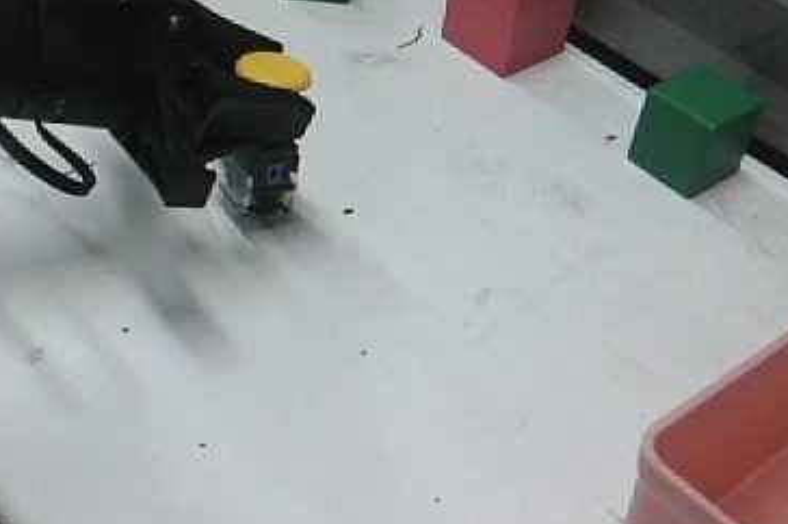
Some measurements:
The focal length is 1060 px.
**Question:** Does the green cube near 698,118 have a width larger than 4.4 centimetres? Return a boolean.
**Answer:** True

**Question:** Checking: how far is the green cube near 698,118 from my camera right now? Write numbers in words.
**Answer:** Fifty-nine centimetres.

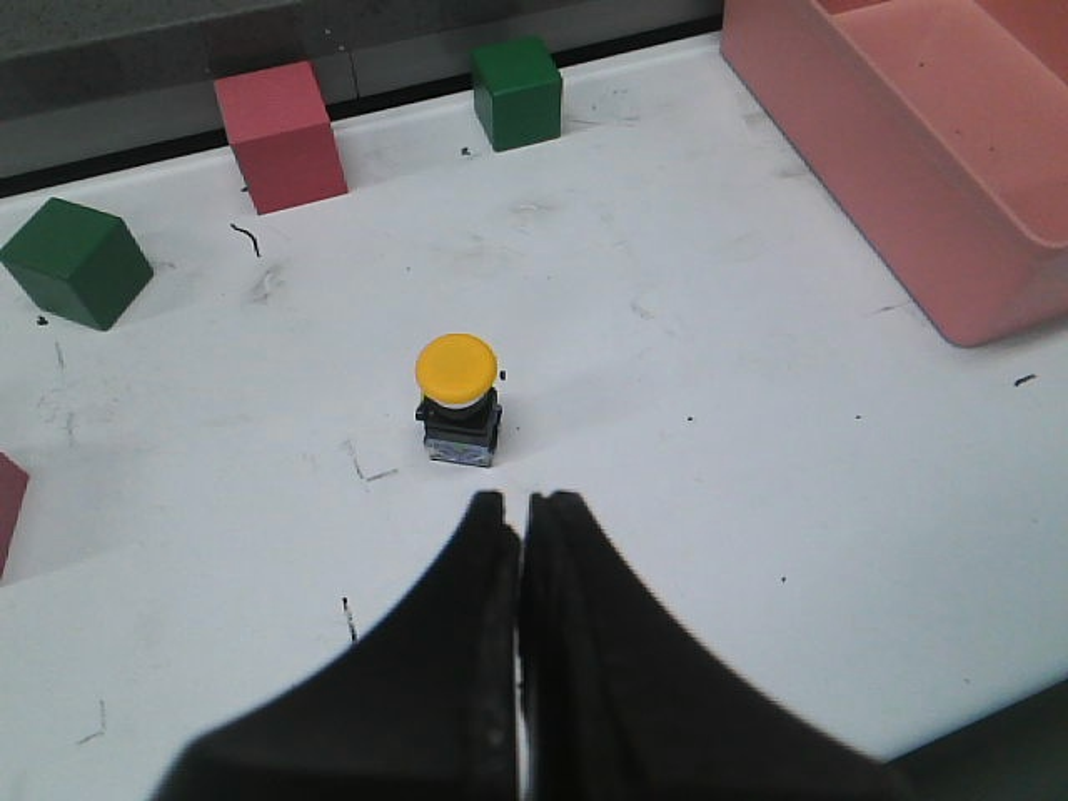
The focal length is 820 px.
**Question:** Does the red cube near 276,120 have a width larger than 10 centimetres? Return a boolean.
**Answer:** False

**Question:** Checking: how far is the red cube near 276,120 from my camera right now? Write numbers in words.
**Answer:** Forty-eight centimetres.

